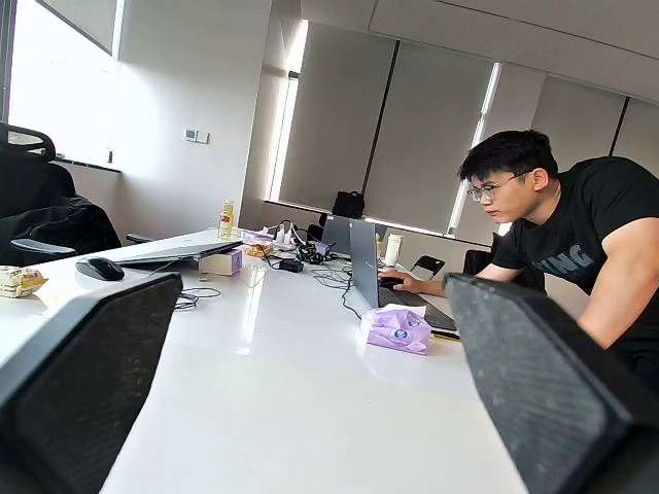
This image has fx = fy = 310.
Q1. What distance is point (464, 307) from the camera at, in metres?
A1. 0.088

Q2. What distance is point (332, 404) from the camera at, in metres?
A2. 0.388

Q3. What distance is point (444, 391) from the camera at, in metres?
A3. 0.480

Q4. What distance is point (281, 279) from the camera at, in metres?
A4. 0.957

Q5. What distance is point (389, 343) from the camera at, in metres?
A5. 0.599

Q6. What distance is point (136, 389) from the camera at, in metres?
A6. 0.078

